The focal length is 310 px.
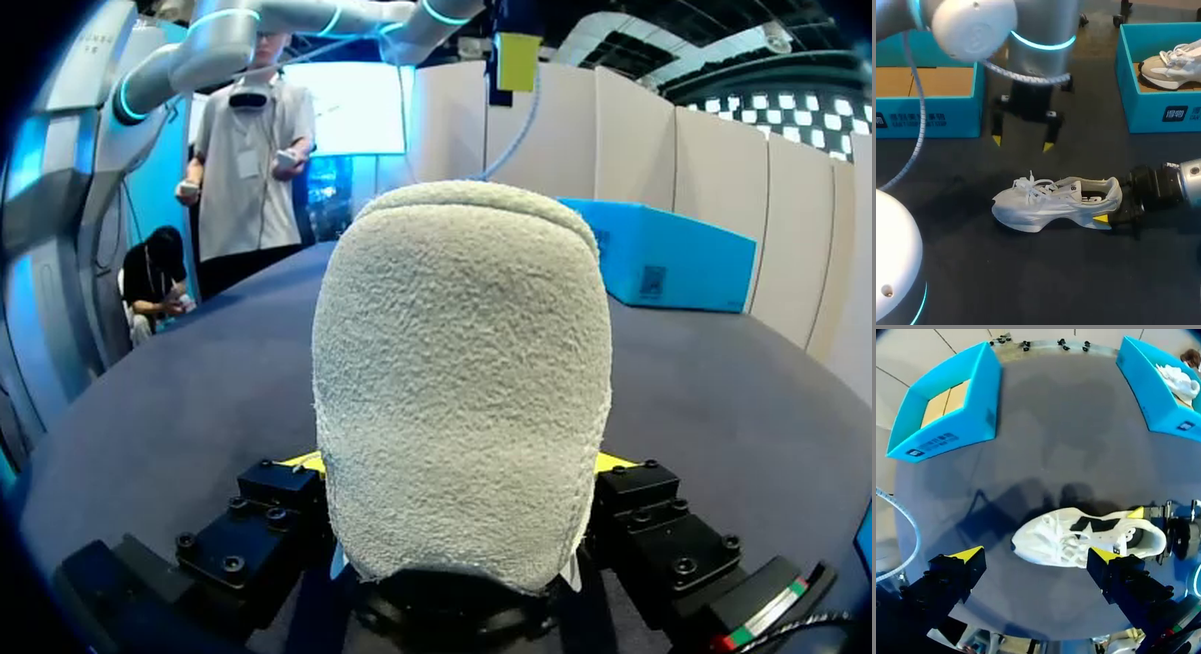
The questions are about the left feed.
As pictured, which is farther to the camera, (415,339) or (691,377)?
(691,377)

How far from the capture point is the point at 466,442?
0.053m

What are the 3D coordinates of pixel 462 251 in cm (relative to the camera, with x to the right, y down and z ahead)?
(0.4, -1.3, 5.3)

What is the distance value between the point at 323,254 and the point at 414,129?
1505mm

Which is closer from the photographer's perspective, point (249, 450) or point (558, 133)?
point (249, 450)

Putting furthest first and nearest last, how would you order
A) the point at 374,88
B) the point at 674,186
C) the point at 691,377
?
the point at 674,186
the point at 374,88
the point at 691,377

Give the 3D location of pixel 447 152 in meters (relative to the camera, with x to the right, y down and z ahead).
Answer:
(0.051, -1.095, 1.730)

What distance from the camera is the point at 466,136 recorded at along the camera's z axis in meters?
1.659

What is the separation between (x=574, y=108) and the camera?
1386 millimetres

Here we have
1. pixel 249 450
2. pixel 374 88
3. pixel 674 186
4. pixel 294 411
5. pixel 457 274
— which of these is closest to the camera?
pixel 457 274

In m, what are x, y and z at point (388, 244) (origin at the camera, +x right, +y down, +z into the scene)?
(-0.009, -0.016, 0.056)

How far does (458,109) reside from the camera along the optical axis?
5.271 ft

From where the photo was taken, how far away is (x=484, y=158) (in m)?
1.681

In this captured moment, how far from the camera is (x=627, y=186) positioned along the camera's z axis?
1.532m

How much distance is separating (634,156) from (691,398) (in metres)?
2.013

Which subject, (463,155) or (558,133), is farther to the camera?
(463,155)

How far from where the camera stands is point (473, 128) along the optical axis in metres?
1.628

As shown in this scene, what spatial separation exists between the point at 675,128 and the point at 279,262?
254.5 centimetres

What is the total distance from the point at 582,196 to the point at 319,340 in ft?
6.311

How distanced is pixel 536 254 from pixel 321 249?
0.809 m

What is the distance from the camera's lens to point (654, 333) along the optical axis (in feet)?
0.938

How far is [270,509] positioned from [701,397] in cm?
27.9

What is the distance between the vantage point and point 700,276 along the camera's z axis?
34.0 centimetres
